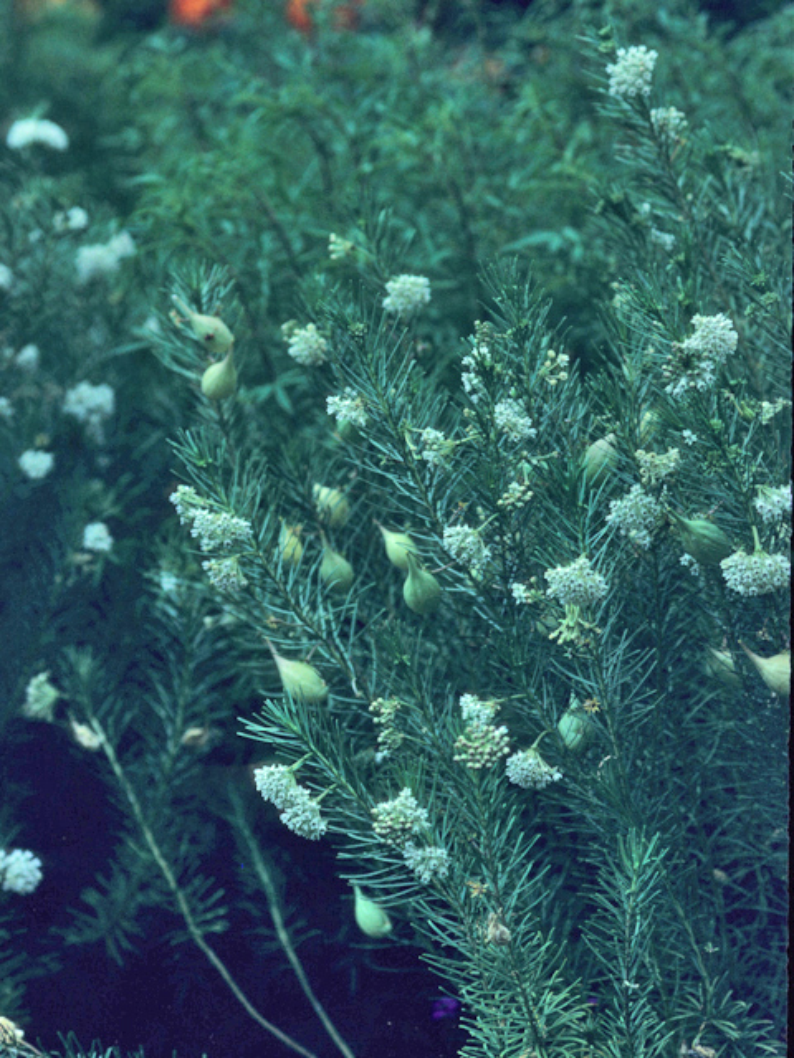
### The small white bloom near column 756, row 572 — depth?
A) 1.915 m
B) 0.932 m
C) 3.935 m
B

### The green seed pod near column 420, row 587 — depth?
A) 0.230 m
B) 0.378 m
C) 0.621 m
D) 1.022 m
D

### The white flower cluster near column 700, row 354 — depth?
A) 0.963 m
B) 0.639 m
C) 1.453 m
A

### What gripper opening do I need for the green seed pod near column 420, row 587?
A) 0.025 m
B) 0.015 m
A

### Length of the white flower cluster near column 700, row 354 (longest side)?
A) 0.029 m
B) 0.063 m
B

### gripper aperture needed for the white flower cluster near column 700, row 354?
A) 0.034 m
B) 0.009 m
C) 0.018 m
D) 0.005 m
A

